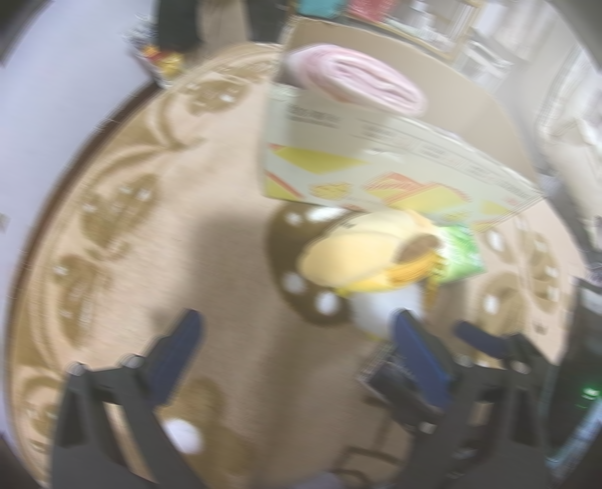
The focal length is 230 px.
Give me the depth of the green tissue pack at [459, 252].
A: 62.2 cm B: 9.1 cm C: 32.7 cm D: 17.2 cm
D
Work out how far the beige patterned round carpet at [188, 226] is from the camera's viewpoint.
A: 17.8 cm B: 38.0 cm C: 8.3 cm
A
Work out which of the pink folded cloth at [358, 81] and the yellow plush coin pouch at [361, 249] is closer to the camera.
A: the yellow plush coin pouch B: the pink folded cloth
B
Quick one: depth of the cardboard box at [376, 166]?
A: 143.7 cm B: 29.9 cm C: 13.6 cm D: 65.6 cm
C
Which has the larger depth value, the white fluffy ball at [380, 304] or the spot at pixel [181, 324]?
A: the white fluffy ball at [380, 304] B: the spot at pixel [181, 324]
A
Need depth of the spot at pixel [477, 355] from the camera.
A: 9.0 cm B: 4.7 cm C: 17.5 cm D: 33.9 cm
C
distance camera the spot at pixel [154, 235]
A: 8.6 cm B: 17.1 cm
B
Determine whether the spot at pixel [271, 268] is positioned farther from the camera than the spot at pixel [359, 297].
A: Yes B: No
A
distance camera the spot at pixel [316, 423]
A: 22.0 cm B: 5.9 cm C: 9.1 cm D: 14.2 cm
D
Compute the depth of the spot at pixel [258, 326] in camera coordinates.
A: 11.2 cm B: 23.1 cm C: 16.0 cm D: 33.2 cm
C
